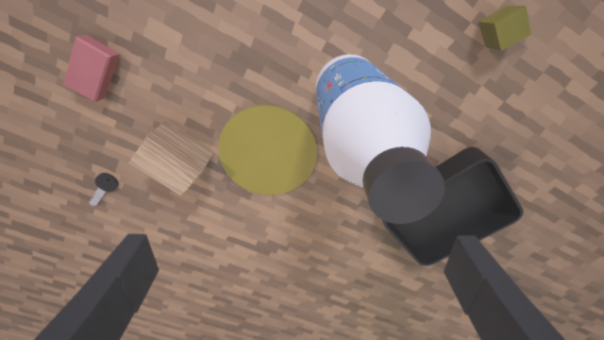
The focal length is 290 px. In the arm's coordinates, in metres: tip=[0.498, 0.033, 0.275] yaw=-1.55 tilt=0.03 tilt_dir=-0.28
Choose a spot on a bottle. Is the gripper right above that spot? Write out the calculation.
Bottle: pixel (377, 134)
Where the gripper would land: (300, 95)
Error right in the image ≈ 0.034 m
Error up in the image ≈ 0.021 m (as if seen from straight overhead; perspective puts the point's pixel below the landing spot)
Image right, in the arm's axes = (cos(yaw), sin(yaw)) = (cos(-1.55), sin(-1.55)) = (0.021, -1.000)
Image up, in the arm's axes = (-sin(yaw), cos(yaw)) = (1.000, 0.021)
Move = error right * image right + error up * image up = 0.034 * (0.021, -1.000) + 0.021 * (1.000, 0.021) = (0.022, -0.034) m
New position = tip + move = (0.498, 0.033) + (0.022, -0.034) = (0.520, -0.001) m
Length of the move = sqrt(0.022^2 + (-0.034)^2) = 0.040 m
Lined up (within 0.02 m)? 0.040 >= 0.02, so no
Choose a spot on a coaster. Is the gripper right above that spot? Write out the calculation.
Coaster: pixel (267, 149)
Where the gripper would land: (300, 95)
Error right in the image ≈ -0.033 m
Error up in the image ≈ -0.052 m
Image right, in the arm's axes = (cos(yaw), sin(yaw)) = (cos(-1.55), sin(-1.55)) = (0.021, -1.000)
Image up, in the arm's axes = (-sin(yaw), cos(yaw)) = (1.000, 0.021)
Move = error right * image right + error up * image up = -0.033 * (0.021, -1.000) + (-0.052) * (1.000, 0.021) = (-0.053, 0.032) m
New position = tip + move = (0.498, 0.033) + (-0.053, 0.032) = (0.445, 0.065) m
Length of the move = sqrt((-0.053)^2 + 0.032^2) = 0.062 m
Lined up (within 0.02 m)? 0.062 >= 0.02, so no
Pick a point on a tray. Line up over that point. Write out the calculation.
Tray: pixel (461, 208)
Where the gripper would land: (300, 95)
Error right in the image ≈ 0.178 m
Error up in the image ≈ -0.125 m
Image right, in the arm's axes = (cos(yaw), sin(yaw)) = (cos(-1.55), sin(-1.55)) = (0.021, -1.000)
Image up, in the arm's axes = (-sin(yaw), cos(yaw)) = (1.000, 0.021)
Move = error right * image right + error up * image up = 0.178 * (0.021, -1.000) + (-0.125) * (1.000, 0.021) = (-0.121, -0.181) m
New position = tip + move = (0.498, 0.033) + (-0.121, -0.181) = (0.377, -0.148) m
Length of the move = sqrt((-0.121)^2 + (-0.181)^2) = 0.218 m
Already lined up (within 0.02 m)? 0.218 >= 0.02, so no
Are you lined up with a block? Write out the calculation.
Block: pixel (172, 157)
Where the gripper would land: (300, 95)
Error right in the image ≈ -0.109 m
Error up in the image ≈ -0.041 m
Image right, in the arm's axes = (cos(yaw), sin(yaw)) = (cos(-1.55), sin(-1.55)) = (0.021, -1.000)
Image up, in the arm's axes = (-sin(yaw), cos(yaw)) = (1.000, 0.021)
Move = error right * image right + error up * image up = -0.109 * (0.021, -1.000) + (-0.041) * (1.000, 0.021) = (-0.043, 0.108) m
New position = tip + move = (0.498, 0.033) + (-0.043, 0.108) = (0.455, 0.141) m
Length of the move = sqrt((-0.043)^2 + 0.108^2) = 0.116 m
Lined up (within 0.02 m)? 0.116 >= 0.02, so no
